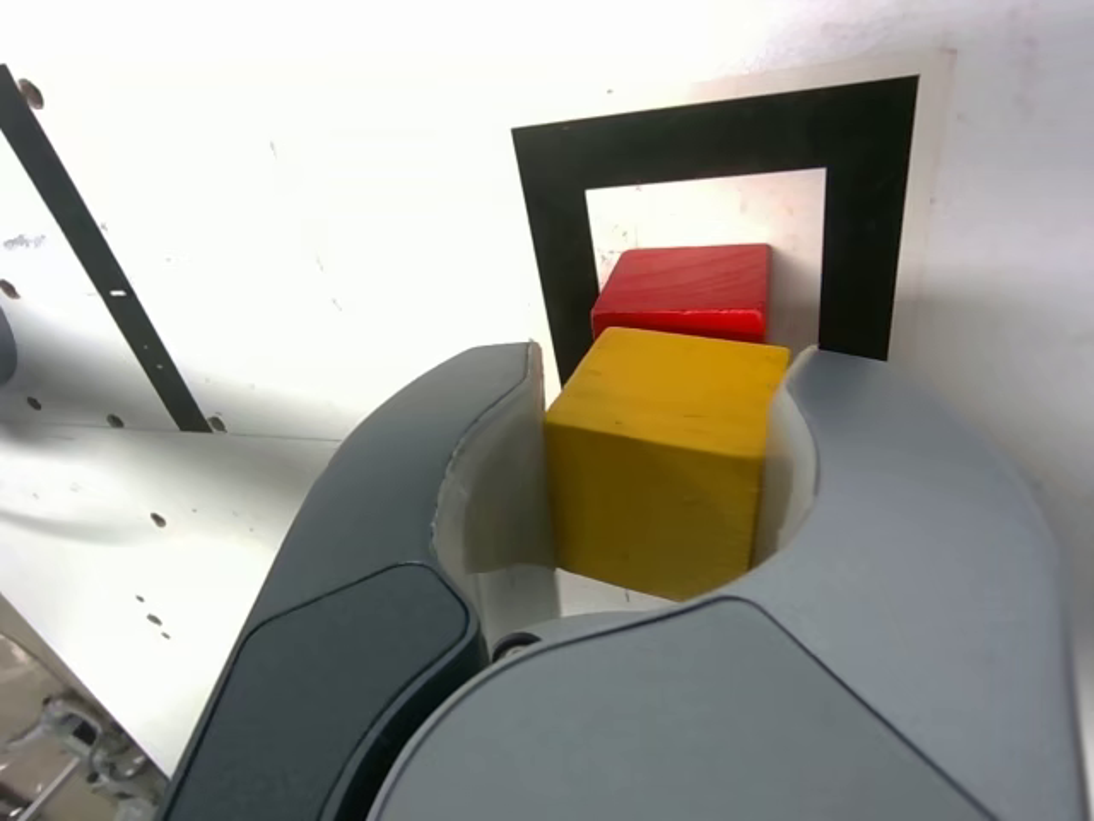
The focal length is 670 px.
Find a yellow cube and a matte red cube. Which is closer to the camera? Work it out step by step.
Yellow cube: at (655, 423), depth ≈ 11.9 cm
Matte red cube: at (701, 291), depth ≈ 16.0 cm
Comparison: 11.9 < 16.0
Closer: yellow cube
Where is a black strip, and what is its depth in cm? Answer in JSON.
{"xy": [28, 141], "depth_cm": 23.3}
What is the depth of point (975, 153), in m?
0.150
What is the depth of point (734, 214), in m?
0.174
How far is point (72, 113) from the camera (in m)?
0.220
